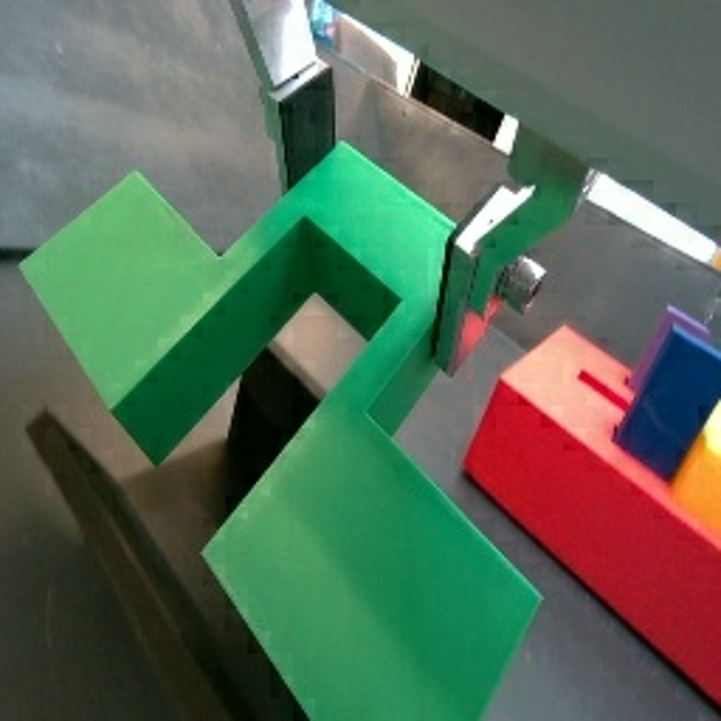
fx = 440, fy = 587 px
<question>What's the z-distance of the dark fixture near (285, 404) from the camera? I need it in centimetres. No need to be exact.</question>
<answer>I'd say 18 centimetres.</answer>
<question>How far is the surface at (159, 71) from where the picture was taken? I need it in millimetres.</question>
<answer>The surface at (159, 71) sits about 332 millimetres away.</answer>
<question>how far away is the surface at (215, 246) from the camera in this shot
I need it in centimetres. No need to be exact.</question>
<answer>Its depth is about 35 centimetres.</answer>
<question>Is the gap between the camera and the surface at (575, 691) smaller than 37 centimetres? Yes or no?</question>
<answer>Yes</answer>
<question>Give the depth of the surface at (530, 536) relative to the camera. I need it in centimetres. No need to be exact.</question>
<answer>25 centimetres from the camera.</answer>
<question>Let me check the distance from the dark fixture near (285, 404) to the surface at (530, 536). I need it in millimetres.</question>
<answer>About 164 millimetres, straight-line.</answer>
